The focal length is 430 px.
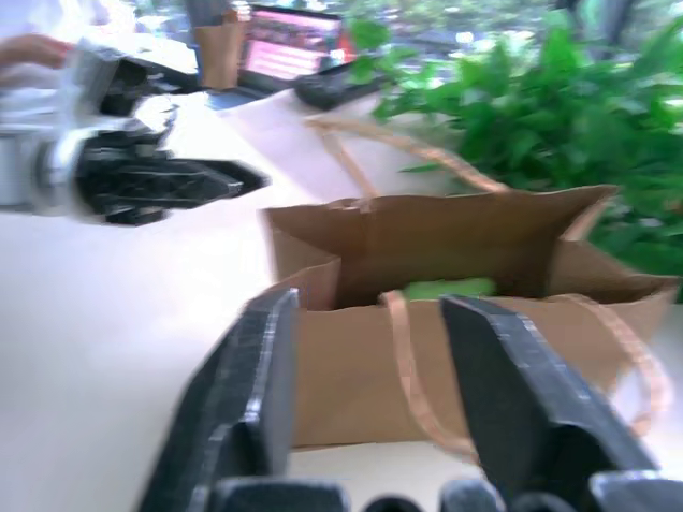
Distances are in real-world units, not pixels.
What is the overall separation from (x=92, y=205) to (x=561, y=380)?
0.271 meters

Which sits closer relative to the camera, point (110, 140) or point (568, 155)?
point (110, 140)

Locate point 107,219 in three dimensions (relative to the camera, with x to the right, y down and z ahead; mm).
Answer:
(-148, -23, 263)

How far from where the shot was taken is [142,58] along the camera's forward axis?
0.241 meters

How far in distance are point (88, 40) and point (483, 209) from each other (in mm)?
254

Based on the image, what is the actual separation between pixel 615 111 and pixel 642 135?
3.3cm

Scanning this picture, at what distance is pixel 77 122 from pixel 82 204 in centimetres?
4.8

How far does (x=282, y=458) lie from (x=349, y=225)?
0.210 meters

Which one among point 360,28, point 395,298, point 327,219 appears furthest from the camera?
point 360,28

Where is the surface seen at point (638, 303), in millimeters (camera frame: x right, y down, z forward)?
(144, 23, 204)

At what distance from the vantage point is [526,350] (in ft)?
0.231

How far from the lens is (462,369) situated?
3.46 inches

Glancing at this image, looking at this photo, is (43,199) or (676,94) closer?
(43,199)

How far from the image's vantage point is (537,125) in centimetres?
45.3

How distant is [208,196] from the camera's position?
0.257m

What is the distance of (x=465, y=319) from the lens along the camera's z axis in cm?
8.7

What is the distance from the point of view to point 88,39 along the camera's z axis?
0.227 m

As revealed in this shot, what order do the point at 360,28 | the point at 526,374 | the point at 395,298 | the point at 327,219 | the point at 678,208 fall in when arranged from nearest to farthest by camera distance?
1. the point at 526,374
2. the point at 395,298
3. the point at 327,219
4. the point at 678,208
5. the point at 360,28

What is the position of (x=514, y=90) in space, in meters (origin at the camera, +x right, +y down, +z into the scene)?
(0.203, -0.193, 0.491)

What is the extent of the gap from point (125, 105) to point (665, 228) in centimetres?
43.4

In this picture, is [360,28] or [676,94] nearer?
[676,94]

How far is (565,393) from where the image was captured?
0.063 m

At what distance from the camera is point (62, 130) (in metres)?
0.242
